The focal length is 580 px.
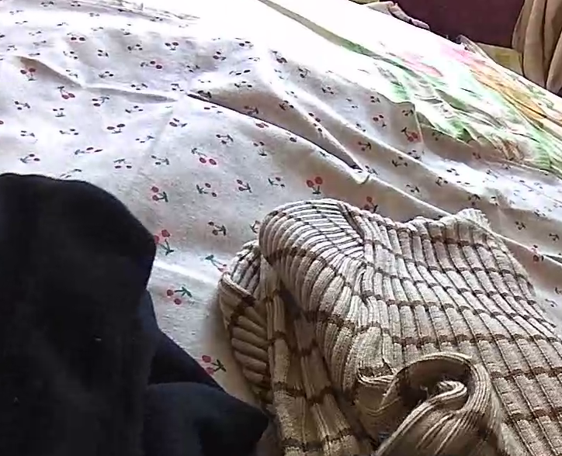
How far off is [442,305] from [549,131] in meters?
0.713

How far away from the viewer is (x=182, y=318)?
0.286 meters

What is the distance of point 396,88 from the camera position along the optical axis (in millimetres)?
722

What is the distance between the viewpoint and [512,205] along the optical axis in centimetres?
54.2

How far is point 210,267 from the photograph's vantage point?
332 mm

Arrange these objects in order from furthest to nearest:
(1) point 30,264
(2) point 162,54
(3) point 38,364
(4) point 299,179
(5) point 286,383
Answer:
(2) point 162,54 > (4) point 299,179 > (5) point 286,383 > (1) point 30,264 > (3) point 38,364

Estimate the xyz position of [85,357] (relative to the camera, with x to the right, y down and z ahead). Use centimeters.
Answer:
(-6.0, 3.6, 16.5)

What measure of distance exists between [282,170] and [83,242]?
261 millimetres

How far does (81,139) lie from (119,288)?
236 millimetres

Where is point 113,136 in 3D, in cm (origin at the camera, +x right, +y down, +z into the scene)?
(-12.0, -6.8, 39.9)

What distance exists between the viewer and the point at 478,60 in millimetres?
1153

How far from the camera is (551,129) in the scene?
2.890 feet

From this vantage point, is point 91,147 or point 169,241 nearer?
point 169,241

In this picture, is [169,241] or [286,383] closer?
[286,383]

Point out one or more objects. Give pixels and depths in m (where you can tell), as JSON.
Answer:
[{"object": "striped beige sweater", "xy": [434, 340]}, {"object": "bed", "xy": [131, 83], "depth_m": 0.474}]

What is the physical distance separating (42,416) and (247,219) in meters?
0.242

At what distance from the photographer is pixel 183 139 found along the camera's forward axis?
396 millimetres

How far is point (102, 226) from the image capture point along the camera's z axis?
193mm
